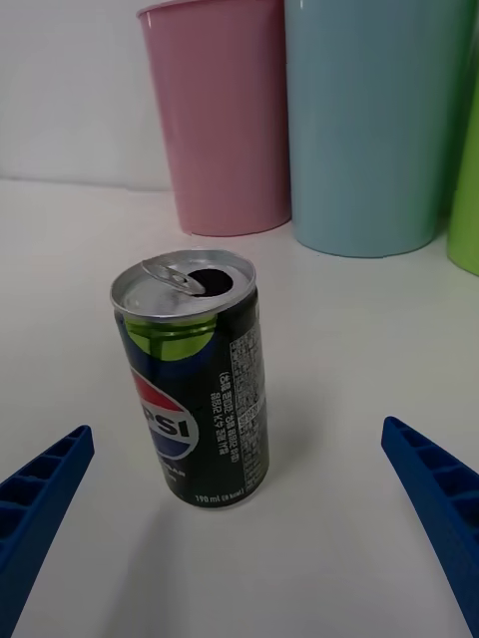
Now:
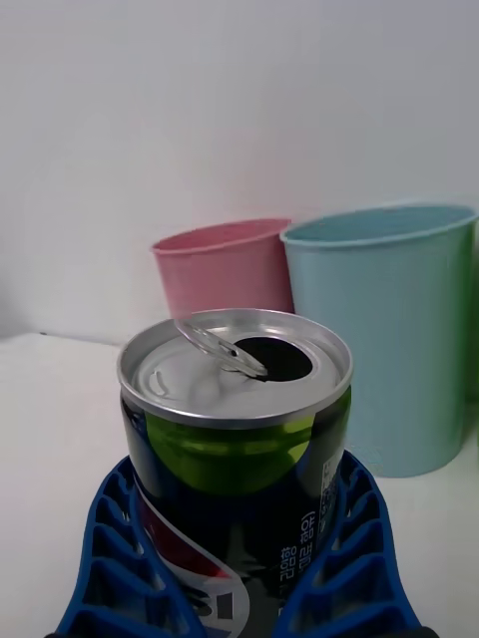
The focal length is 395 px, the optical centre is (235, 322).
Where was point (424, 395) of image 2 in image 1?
[407, 163]
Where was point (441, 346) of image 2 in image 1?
[432, 105]
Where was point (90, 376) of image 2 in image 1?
[65, 204]
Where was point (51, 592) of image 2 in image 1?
[35, 326]
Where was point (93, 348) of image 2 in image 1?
[67, 187]
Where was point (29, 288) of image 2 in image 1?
out of view
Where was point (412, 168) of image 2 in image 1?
out of view
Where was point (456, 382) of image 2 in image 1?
[439, 156]
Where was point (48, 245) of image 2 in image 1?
[14, 59]
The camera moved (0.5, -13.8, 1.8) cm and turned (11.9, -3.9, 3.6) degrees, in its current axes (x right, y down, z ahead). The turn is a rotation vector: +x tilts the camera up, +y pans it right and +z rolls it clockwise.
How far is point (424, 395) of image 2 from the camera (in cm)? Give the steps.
Same point in image 1: (407, 163)
Lens distortion: small
Without the rotation = (407, 163) rotated by (-11.9, 3.9, -3.6) degrees = (421, 238)
Parallax in y = 238 - 395 = -157 px
Pixels from centre = 238 - 322 = -84 px
Depth = (focal length * move down - pixels from centre * move ahead) / parallax = (395 * (-13.8) - (-84) * 1.8) / (-157) = (-5451 - (-151.2)) / (-157) = -5299.8 / (-157) = 33.8 cm
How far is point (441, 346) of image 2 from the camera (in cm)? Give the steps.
Same point in image 1: (432, 105)
Lens distortion: small
Without the rotation = (432, 105) rotated by (-11.9, 3.9, -3.6) degrees = (436, 185)
Parallax in y = 185 - 346 = -161 px
Pixels from centre = 185 - 322 = -137 px
Depth = (focal length * move down - pixels from centre * move ahead) / parallax = (395 * (-13.8) - (-137) * 1.8) / (-161) = (-5451 - (-246.6)) / (-161) = -5204.4 / (-161) = 32.3 cm
